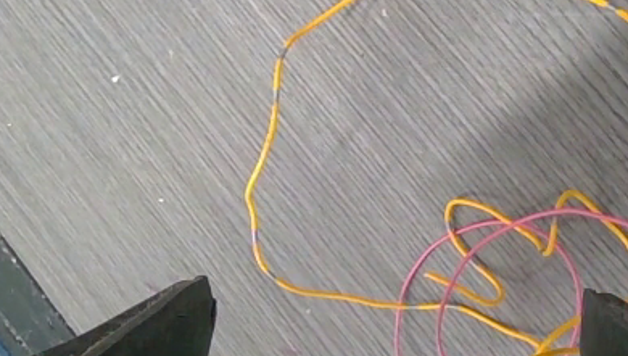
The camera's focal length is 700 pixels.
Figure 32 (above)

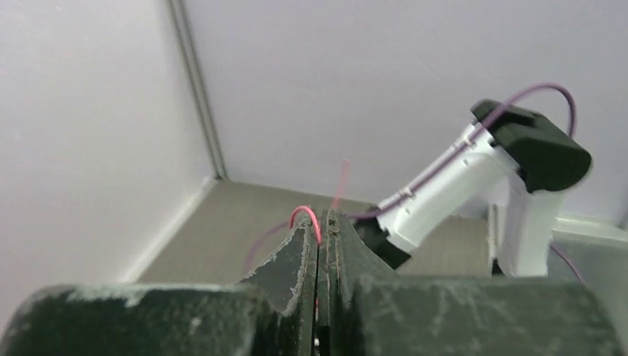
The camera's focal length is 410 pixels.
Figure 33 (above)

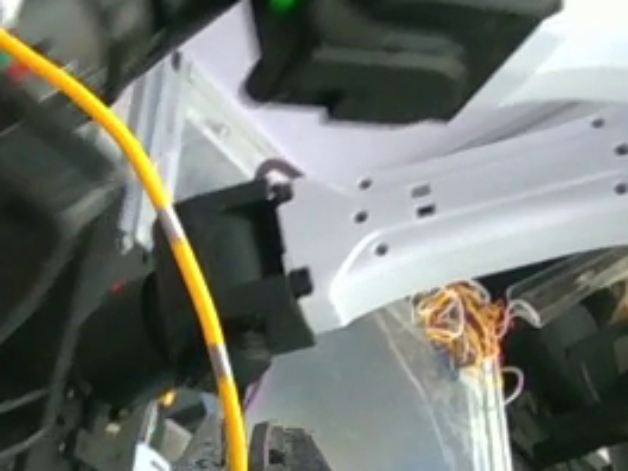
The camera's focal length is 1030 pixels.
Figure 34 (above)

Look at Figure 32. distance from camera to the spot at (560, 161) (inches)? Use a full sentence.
The distance from the camera to the spot at (560, 161) comes out to 7.4in.
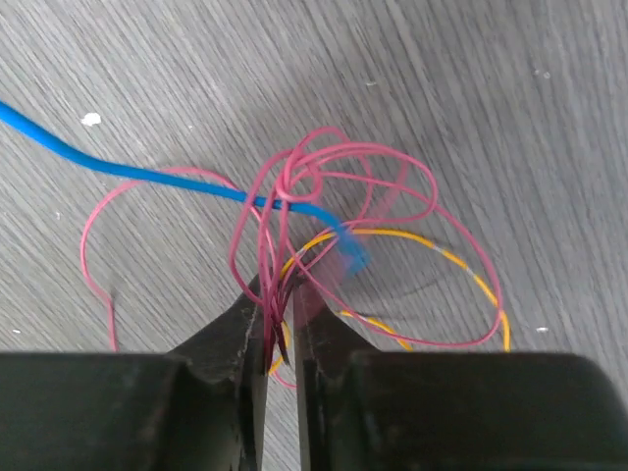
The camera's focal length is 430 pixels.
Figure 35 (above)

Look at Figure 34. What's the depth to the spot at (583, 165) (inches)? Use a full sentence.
The distance from the camera to the spot at (583, 165) is 18.1in.
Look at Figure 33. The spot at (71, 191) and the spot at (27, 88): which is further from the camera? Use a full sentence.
From the camera's viewpoint, the farther of the spot at (71, 191) and the spot at (27, 88) is the spot at (71, 191).
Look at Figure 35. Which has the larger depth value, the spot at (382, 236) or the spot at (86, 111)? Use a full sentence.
Between the spot at (382, 236) and the spot at (86, 111), the greater distance from the camera belongs to the spot at (382, 236).
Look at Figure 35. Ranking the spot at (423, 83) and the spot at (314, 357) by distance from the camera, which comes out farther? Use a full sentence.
Comparing the spot at (314, 357) and the spot at (423, 83), the more distant object is the spot at (423, 83).
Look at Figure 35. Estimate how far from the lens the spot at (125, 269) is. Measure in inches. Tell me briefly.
The camera is separated from the spot at (125, 269) by 5.9in.
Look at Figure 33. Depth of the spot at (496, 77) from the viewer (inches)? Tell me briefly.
The depth at the spot at (496, 77) is 30.6in.
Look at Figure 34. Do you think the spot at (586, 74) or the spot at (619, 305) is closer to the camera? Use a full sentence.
Checking the spot at (586, 74) against the spot at (619, 305), the one with less depth is the spot at (586, 74).
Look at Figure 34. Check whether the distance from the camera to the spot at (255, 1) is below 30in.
yes
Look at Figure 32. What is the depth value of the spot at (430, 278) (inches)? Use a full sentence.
The distance from the camera to the spot at (430, 278) is 8.8in.
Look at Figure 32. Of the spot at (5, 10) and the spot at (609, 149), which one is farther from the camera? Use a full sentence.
Between the spot at (5, 10) and the spot at (609, 149), the one that lies farther from the camera is the spot at (5, 10).
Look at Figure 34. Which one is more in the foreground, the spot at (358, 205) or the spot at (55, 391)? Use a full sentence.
In the comparison between the spot at (358, 205) and the spot at (55, 391), the closer to the camera is the spot at (55, 391).
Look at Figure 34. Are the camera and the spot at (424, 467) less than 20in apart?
no
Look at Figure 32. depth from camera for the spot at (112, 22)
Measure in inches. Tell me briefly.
The spot at (112, 22) appears at a camera distance of 10.9in.
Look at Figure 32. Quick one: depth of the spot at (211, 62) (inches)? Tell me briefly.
The spot at (211, 62) is at a depth of 10.0in.
